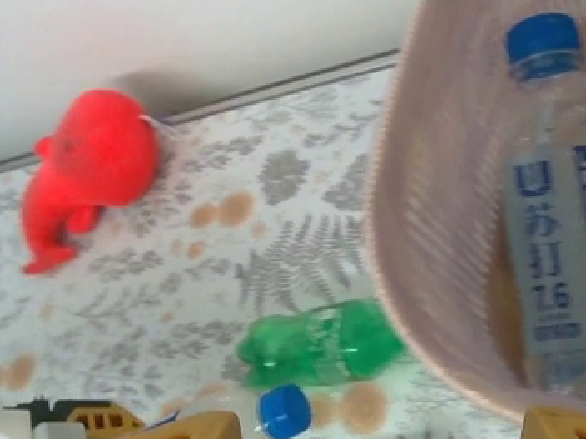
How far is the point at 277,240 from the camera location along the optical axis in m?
0.630

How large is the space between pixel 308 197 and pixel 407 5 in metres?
0.216

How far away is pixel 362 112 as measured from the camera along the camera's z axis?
2.104ft

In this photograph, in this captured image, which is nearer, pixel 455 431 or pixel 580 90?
pixel 580 90

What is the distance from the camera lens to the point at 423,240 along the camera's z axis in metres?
0.234

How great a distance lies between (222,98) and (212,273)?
9.71 inches

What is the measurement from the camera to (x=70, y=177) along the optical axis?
2.327 feet

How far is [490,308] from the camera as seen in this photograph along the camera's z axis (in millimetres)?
279

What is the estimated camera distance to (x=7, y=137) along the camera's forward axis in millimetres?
947

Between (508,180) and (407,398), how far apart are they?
296 mm

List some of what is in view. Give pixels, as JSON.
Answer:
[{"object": "soda water bottle", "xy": [576, 230]}]

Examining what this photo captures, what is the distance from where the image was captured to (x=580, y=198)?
0.230m

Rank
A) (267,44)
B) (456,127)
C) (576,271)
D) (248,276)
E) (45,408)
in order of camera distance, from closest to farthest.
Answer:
(576,271), (456,127), (45,408), (248,276), (267,44)

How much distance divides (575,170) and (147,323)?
1.703 feet

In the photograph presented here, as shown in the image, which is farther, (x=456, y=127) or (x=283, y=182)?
(x=283, y=182)

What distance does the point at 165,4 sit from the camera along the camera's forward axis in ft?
2.221

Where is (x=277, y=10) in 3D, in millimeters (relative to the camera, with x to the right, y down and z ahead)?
(-15, -211, 665)

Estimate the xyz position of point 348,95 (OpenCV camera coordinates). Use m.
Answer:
(0.057, -0.125, 0.659)
